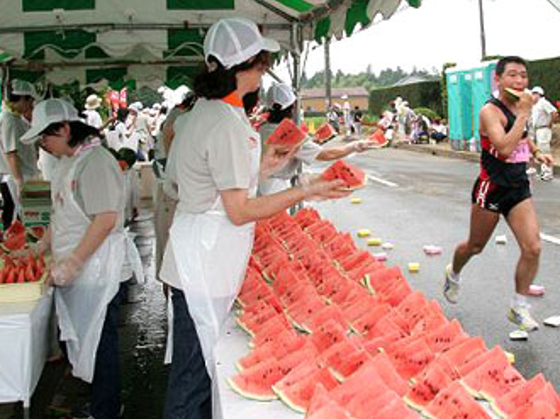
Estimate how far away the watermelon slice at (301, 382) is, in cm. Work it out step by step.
Opposite edges: (285, 404), (328, 367)
Physical span ~ 18.5 cm
Span in pixels = sqrt((328 - 285)**2 + (404 - 367)**2) = 57 px
Focal length ~ 710 px
Depth = focal length * physical span / span in pixels = 710 * 18.5 / 57 = 230.4 cm
